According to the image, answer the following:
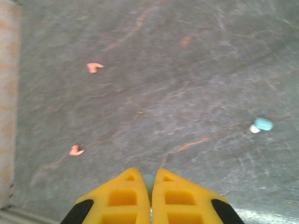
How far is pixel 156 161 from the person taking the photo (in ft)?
1.059

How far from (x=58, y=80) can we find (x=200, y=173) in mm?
407

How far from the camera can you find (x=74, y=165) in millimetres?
418

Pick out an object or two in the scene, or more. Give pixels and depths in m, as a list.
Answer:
- table (186, 70): 0.309 m
- pink earbud (95, 67): 0.402 m
- blue earbud (148, 180): 0.079 m

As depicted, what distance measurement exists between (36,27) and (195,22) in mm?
489

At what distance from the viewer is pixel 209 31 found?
0.974 ft

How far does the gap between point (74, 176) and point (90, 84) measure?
0.215 meters

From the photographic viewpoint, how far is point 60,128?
452 millimetres

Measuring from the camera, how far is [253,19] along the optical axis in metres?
0.267

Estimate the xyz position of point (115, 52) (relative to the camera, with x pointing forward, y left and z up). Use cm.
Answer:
(38.7, 7.7, 12.3)

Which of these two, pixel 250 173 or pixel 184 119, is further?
pixel 184 119

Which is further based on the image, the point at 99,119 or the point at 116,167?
the point at 99,119

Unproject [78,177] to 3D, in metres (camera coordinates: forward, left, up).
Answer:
(0.410, 0.164, -0.152)

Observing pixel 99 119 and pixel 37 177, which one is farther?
pixel 37 177

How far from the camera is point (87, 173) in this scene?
39.8cm

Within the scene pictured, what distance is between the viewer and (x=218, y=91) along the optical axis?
282mm

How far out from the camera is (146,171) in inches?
13.02
